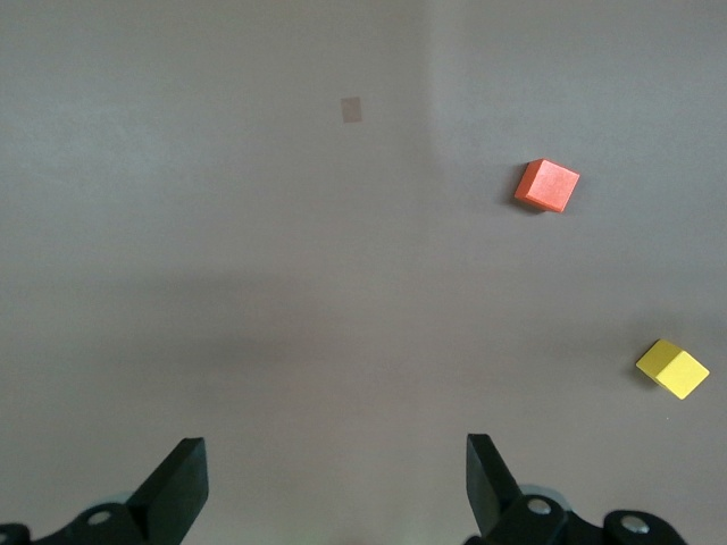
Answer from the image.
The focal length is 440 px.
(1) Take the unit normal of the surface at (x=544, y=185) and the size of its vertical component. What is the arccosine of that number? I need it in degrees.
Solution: around 2 degrees
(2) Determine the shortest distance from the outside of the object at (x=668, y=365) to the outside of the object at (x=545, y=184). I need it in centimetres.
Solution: around 23.8 cm
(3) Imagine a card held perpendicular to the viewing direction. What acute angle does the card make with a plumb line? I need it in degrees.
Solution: around 80 degrees
